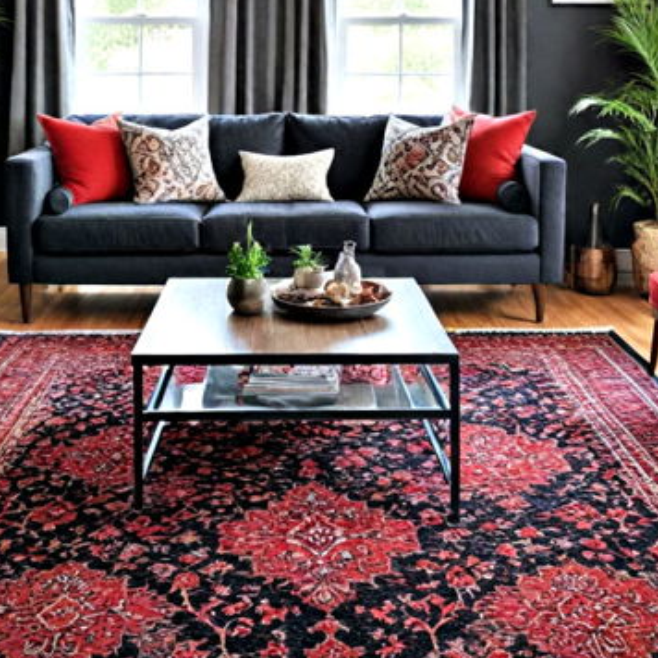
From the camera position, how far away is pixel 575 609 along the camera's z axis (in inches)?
110

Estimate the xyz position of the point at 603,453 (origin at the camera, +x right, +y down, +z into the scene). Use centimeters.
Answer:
(83, 38, 390)

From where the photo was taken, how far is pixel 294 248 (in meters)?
5.69

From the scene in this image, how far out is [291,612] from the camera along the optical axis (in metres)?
2.77

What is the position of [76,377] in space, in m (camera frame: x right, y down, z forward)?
(-0.94, 0.18, 4.76)

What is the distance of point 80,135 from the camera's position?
19.9 feet

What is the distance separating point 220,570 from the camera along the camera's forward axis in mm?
2996

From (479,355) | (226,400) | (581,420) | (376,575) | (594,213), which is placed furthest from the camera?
(594,213)

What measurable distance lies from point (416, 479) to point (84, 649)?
1271mm

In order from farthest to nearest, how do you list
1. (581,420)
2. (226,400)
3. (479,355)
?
(479,355), (581,420), (226,400)

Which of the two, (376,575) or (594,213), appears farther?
(594,213)

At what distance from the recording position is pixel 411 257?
5784 mm

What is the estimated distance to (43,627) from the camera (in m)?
2.70

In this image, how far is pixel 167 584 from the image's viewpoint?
292cm

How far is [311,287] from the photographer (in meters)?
3.92

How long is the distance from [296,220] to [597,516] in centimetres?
274

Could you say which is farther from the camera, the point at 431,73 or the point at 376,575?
the point at 431,73

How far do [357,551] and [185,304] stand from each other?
1.26m

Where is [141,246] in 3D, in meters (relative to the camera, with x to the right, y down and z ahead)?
(-0.84, -0.37, 5.73)

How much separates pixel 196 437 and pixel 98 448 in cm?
30

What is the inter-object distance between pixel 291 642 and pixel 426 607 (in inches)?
13.2

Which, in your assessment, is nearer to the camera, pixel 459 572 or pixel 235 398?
pixel 459 572

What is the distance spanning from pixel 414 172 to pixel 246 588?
352 cm
